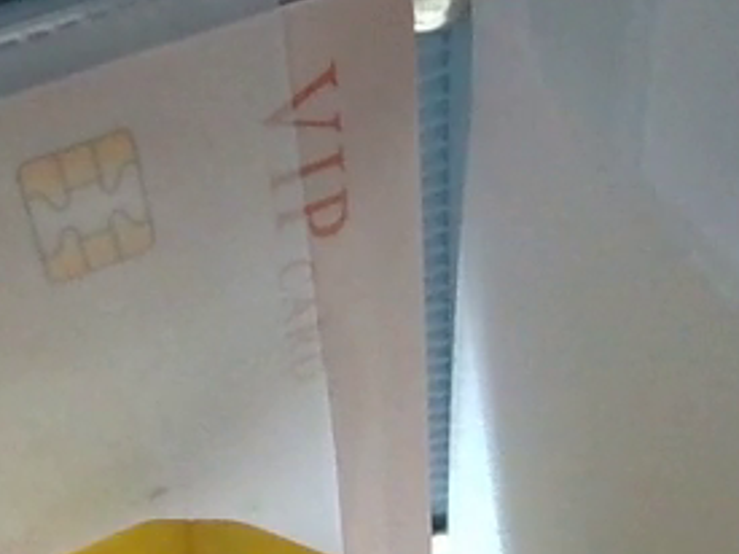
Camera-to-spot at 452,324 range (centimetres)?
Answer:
9.9 cm
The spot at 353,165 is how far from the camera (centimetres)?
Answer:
8.1 cm
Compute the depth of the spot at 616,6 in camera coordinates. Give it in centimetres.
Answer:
8.3 cm
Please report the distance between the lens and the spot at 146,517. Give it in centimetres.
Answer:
9.1 cm
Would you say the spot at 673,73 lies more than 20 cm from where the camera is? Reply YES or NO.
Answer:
NO
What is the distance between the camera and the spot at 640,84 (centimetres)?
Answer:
8.7 cm
